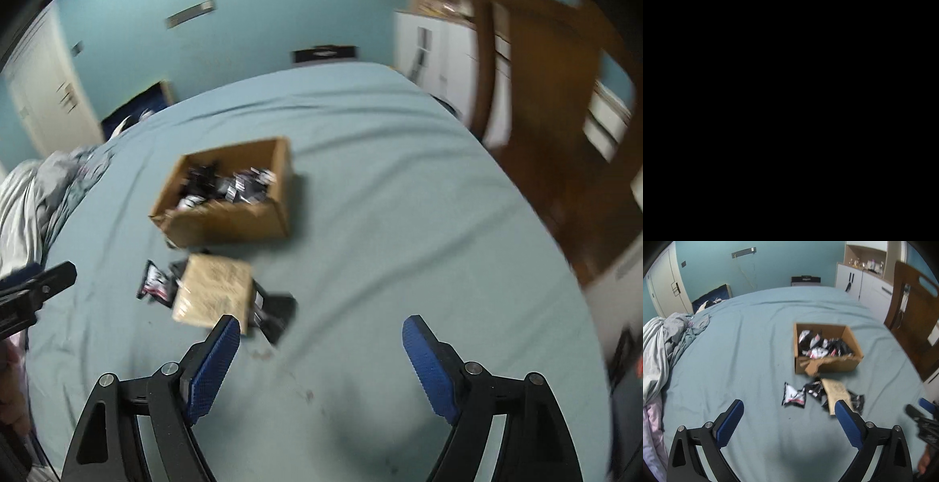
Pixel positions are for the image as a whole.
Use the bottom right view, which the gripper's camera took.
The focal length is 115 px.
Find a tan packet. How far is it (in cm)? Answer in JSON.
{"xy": [837, 391], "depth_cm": 24.5}
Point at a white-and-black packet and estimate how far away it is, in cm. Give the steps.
Pixel: (793, 396)
Edge pixels: (783, 394), (805, 396)
Apparent size = √((805 − 783)² + (396 − 394)²) = 22 px
Real size ≈ 5.1 cm
Depth = focal length × real size / apparent size = 115 × 5.1 / 22 = 26.7 cm
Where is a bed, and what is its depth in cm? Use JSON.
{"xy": [746, 344], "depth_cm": 37.3}
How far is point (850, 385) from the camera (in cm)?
28.1
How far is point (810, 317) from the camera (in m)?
0.450
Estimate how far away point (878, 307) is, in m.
0.797
